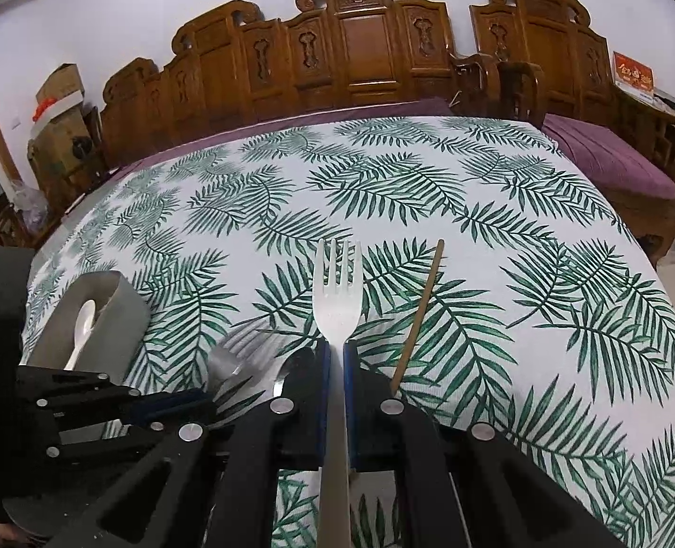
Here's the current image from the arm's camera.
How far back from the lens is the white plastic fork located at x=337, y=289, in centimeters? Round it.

15 centimeters

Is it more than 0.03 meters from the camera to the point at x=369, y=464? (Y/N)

Y

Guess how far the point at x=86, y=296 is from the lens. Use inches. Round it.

10 inches

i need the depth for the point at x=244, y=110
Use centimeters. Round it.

117 centimeters

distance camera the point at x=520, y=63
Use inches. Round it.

19 inches

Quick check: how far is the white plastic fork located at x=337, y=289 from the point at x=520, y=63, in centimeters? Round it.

80 centimeters

